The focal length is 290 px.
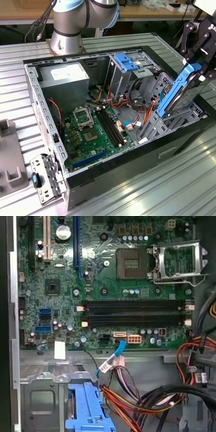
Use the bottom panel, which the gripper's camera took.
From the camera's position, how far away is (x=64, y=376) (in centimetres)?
27.1

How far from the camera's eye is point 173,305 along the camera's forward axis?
1.391 ft

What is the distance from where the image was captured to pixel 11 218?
0.821 ft

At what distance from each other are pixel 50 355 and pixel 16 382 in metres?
0.152

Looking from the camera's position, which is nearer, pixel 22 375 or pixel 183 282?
pixel 22 375

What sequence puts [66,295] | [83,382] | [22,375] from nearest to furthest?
[83,382] → [22,375] → [66,295]

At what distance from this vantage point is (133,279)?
0.421 m

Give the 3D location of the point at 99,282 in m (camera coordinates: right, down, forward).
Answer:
(-0.013, -0.057, 0.415)

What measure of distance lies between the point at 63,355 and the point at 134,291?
13.9 cm

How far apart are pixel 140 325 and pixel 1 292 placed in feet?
0.727

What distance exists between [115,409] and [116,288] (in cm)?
16.5

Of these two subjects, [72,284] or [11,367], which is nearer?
[11,367]

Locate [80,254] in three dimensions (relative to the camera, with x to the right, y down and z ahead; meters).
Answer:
(-0.039, -0.096, 0.410)

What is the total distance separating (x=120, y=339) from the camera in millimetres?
414

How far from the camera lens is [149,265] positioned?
426 millimetres

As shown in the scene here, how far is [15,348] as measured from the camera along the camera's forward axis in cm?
25.2

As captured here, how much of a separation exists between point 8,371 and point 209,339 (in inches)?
10.56

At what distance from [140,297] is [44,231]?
0.160 metres

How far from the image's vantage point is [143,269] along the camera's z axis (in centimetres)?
42.2

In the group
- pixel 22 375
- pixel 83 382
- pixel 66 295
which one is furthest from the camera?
pixel 66 295

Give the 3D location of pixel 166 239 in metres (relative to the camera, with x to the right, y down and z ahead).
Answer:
(0.079, -0.116, 0.428)

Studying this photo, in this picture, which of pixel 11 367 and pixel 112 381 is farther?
pixel 112 381

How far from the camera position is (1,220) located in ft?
0.800
